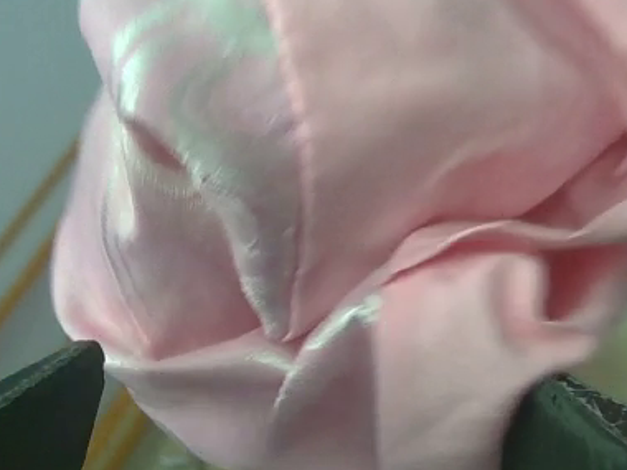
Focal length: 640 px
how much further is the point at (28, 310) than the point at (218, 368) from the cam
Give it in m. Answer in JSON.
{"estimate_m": 0.535}

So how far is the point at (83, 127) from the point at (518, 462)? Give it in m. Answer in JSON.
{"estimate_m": 0.686}

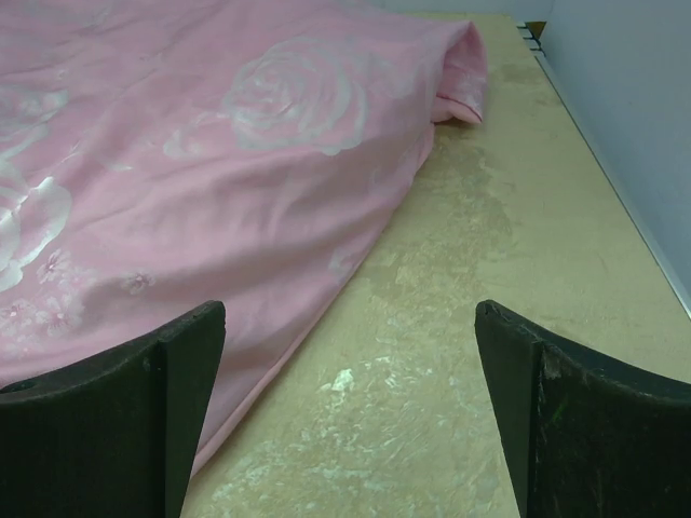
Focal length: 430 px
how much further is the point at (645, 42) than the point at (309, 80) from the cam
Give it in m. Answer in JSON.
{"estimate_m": 0.105}

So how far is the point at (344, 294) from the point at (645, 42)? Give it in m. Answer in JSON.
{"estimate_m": 0.376}

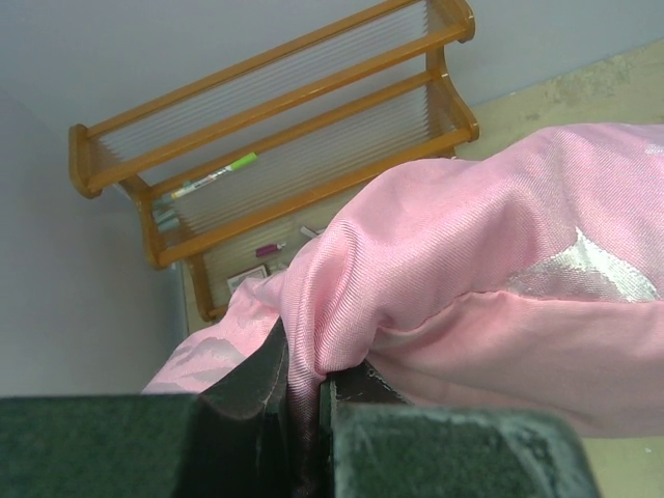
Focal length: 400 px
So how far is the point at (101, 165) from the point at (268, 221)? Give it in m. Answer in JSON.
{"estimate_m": 0.222}

